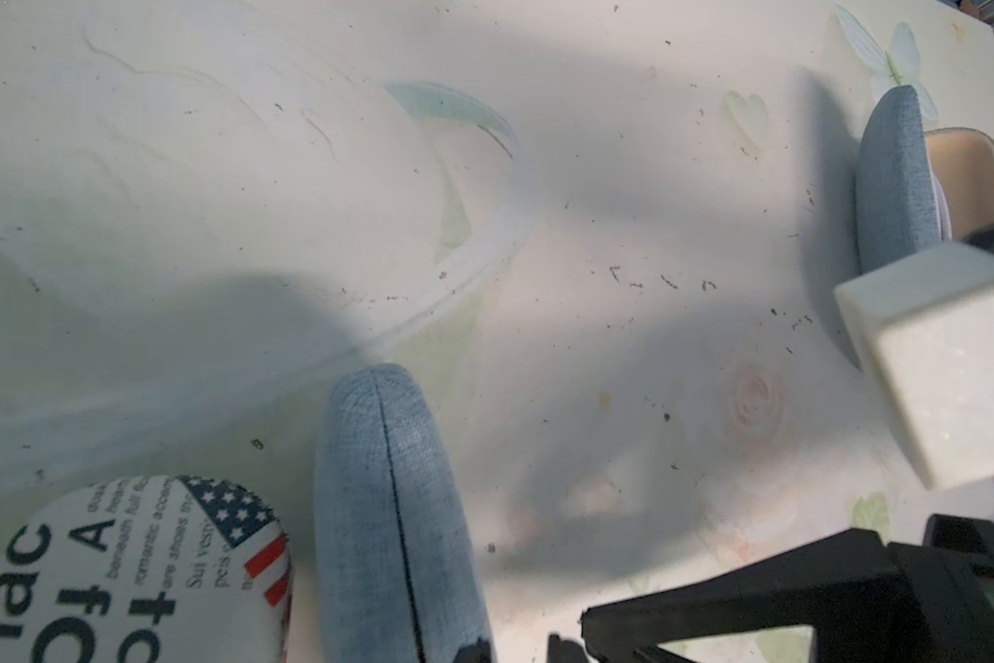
The horizontal offset in the image from the tool tip to the pale flower-print table cover seen at column 532, row 225 is 5mm right.
Moving straight along its axis, the tool tip reaches the level of the pale flower-print table cover seen at column 532, row 225 after 156mm.
For pointing at the pale flower-print table cover seen at column 532, row 225, the required shift in the wrist image is up.
